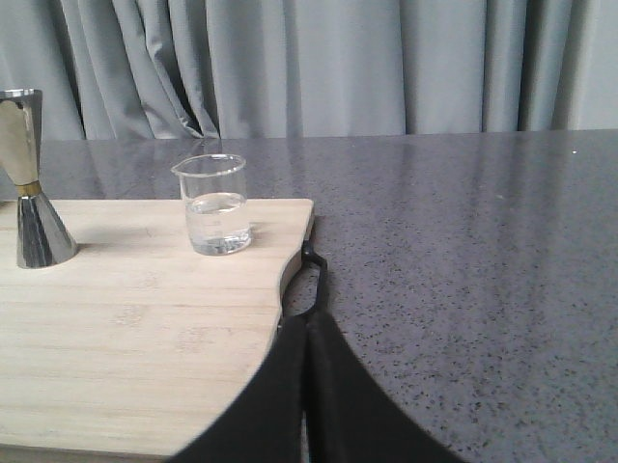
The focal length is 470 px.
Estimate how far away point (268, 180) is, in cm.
54.8
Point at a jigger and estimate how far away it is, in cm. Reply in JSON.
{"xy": [45, 245], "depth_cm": 32.8}
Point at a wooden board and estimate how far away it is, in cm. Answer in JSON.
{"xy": [131, 341], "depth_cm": 24.2}
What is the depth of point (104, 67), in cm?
72.5
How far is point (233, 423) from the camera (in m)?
0.071
